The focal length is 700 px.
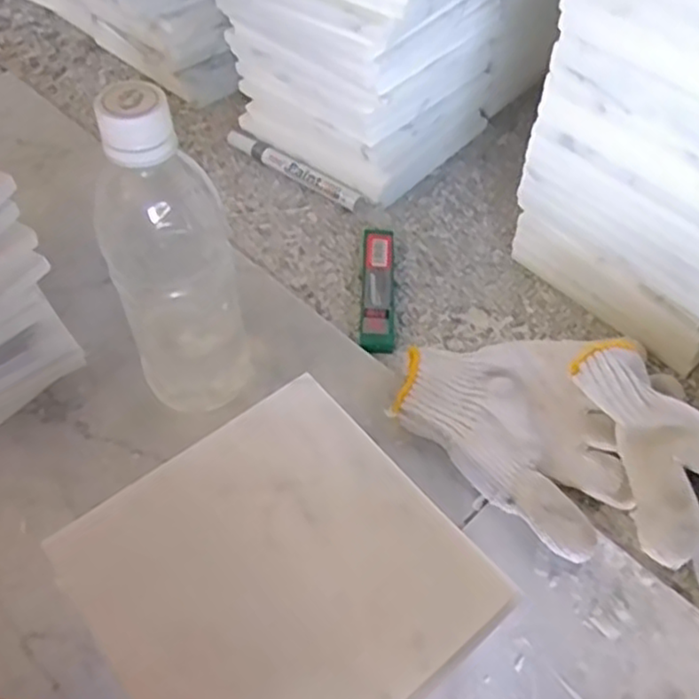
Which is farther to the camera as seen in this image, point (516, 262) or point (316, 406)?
point (516, 262)

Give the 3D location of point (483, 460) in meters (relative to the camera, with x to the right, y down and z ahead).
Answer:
(0.079, 0.066, 0.412)

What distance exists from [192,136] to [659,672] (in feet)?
1.831

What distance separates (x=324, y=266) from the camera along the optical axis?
537mm

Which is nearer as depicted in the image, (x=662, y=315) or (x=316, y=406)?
(x=316, y=406)

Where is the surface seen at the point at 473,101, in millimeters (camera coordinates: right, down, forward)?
(108, -217, 610)

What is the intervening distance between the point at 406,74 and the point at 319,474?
1.013 feet

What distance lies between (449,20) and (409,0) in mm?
92

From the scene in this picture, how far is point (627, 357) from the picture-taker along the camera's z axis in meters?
0.428

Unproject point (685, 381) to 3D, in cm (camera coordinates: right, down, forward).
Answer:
(22.8, 2.2, 47.5)

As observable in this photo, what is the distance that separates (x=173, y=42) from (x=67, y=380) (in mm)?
324

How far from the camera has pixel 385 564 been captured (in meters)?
0.313

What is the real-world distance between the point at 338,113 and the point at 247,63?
10.1 cm

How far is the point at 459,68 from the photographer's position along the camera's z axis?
562 mm

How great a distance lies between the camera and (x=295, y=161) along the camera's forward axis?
0.593 m

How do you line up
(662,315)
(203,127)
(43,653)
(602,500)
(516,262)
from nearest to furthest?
(43,653), (602,500), (662,315), (516,262), (203,127)

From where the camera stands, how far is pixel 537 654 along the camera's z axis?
1.165 ft

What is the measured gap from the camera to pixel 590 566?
381 mm

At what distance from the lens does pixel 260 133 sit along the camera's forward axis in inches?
24.17

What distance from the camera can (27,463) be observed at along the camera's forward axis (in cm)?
42.2

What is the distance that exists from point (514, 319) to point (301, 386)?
202mm

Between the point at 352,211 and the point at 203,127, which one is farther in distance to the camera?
the point at 203,127

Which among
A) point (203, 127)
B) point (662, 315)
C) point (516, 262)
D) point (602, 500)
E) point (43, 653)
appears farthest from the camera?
point (203, 127)
